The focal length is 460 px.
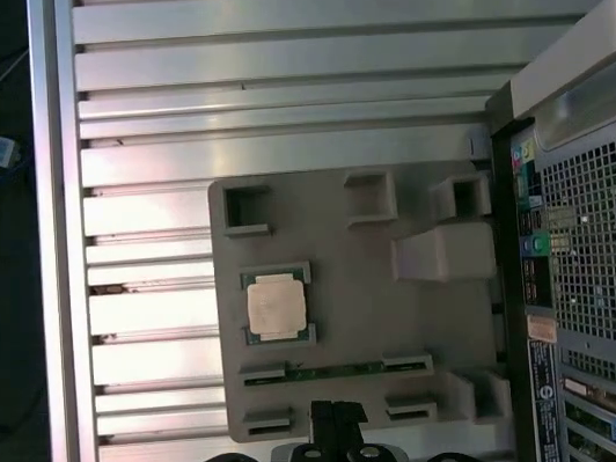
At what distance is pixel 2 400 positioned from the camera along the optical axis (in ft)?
3.606

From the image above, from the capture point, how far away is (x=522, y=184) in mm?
345

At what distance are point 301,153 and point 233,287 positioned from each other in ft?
0.394

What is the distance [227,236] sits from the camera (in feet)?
1.094

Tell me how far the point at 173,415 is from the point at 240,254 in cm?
13.8

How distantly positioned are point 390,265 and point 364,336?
2.33 inches

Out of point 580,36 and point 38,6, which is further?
point 38,6

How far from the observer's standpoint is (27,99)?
115.8 cm

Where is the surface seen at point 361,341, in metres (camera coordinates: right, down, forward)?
(0.042, 0.086, 0.358)

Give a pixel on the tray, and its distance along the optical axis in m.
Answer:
(365,322), 0.359 m

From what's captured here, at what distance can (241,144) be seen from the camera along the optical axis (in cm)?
37.2

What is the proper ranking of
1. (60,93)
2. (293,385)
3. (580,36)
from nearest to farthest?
1. (580,36)
2. (293,385)
3. (60,93)

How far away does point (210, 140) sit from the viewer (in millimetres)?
371

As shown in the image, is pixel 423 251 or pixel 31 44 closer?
pixel 423 251

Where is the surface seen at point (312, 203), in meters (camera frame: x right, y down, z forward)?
(0.003, -0.022, 0.364)

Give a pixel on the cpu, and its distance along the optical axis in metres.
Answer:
(278, 307), 0.343 metres

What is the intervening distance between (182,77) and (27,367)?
1.045 meters

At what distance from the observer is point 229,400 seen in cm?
35.0

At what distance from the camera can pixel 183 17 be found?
14.91 inches
